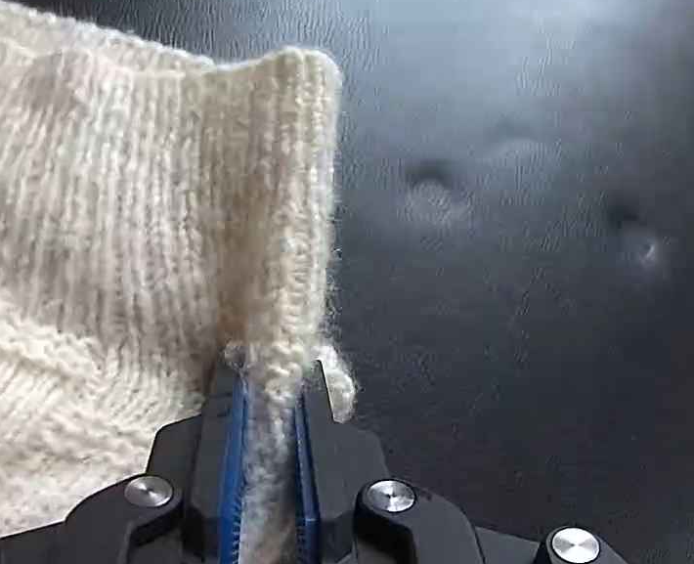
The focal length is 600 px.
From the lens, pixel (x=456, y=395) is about 158mm away.
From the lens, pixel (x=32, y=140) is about 136mm away.
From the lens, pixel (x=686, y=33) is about 297mm away.
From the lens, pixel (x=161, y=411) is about 117mm away.
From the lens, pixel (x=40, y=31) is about 160mm away.
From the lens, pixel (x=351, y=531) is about 75mm away.
